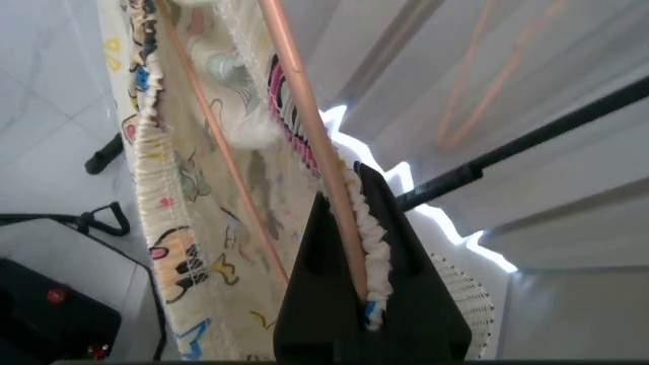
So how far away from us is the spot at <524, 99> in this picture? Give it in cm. 84.1 cm
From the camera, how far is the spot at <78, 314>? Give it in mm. 644 mm
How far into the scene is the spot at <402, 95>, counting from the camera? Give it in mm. 1024 mm
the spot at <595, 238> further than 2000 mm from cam no
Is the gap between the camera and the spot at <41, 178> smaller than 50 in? yes
